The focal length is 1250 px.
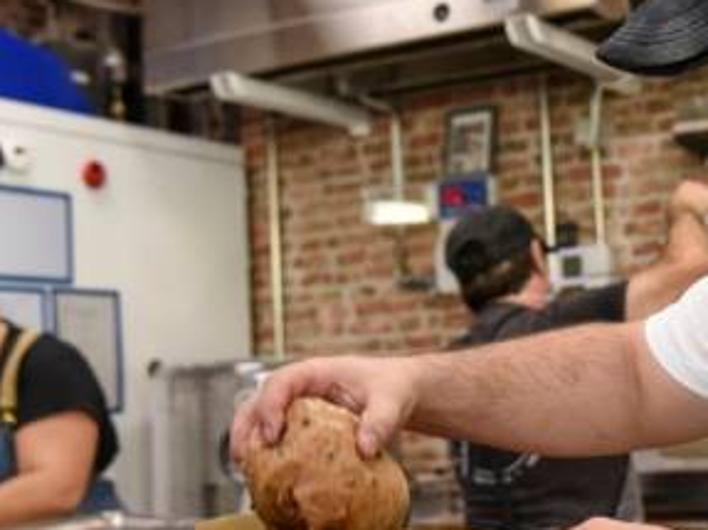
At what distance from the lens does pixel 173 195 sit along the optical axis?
17.5 feet

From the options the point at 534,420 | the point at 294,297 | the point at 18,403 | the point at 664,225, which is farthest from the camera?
the point at 294,297

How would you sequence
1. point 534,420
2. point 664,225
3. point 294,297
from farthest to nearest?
point 294,297 > point 664,225 > point 534,420

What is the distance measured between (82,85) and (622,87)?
216 centimetres

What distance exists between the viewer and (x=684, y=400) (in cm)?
142

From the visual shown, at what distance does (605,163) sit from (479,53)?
24.7 inches

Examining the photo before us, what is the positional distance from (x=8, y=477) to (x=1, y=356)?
0.97 ft

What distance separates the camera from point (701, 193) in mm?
3616

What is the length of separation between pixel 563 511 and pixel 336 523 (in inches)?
75.4

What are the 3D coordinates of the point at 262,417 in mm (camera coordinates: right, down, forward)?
(-88, 151, 1247)

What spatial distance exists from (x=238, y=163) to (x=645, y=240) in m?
1.94

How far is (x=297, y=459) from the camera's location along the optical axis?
44.6 inches

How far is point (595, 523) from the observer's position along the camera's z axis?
949 mm

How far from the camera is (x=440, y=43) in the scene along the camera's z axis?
14.8 ft

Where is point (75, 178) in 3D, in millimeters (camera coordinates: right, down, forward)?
(-1018, -314, 4868)

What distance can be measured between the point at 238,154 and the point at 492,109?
127 centimetres

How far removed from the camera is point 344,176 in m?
5.44

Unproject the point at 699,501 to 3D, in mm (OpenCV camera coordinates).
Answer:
(1039, 714, 3654)

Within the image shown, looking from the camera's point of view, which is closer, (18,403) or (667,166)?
(18,403)

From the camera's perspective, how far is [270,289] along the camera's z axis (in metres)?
5.64

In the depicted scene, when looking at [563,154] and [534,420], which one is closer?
[534,420]

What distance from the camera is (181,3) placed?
16.8ft

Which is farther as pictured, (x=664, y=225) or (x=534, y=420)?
(x=664, y=225)
